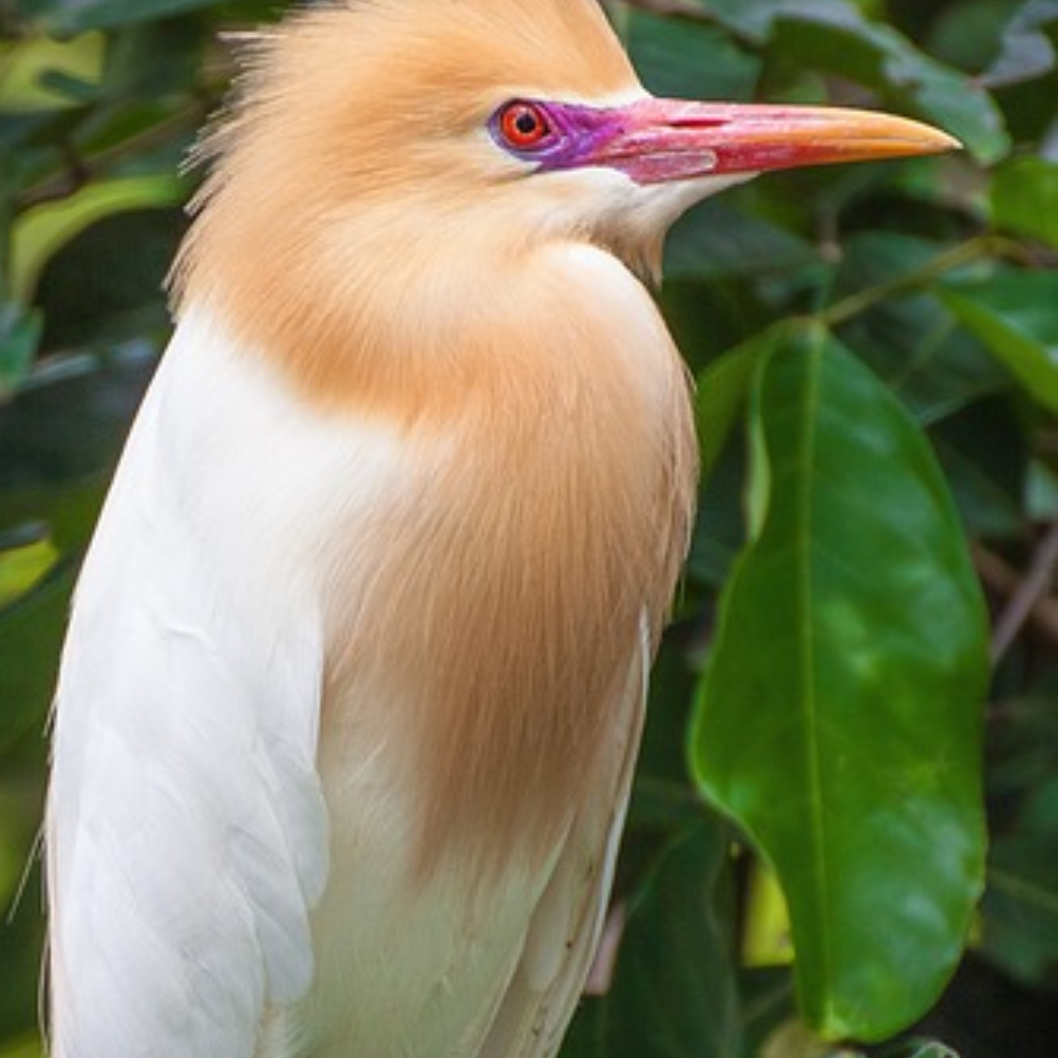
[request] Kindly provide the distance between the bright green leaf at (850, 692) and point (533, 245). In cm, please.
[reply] Estimated: 12.2cm.
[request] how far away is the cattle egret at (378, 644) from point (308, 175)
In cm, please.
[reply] About 10.6cm apart.
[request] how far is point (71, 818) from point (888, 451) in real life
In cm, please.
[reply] Close to 20.5cm.
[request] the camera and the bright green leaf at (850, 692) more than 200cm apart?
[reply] no
